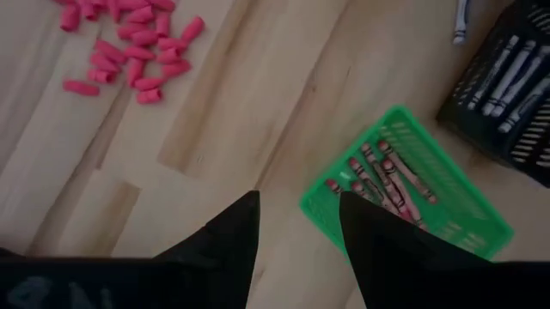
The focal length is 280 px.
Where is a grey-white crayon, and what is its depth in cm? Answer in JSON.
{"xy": [529, 45], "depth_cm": 27.0}
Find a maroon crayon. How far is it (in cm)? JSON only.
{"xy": [384, 147], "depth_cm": 26.7}
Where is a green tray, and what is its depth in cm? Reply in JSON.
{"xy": [462, 220], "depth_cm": 26.4}
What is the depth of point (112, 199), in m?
0.256
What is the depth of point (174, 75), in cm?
25.1
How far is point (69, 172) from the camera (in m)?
0.251
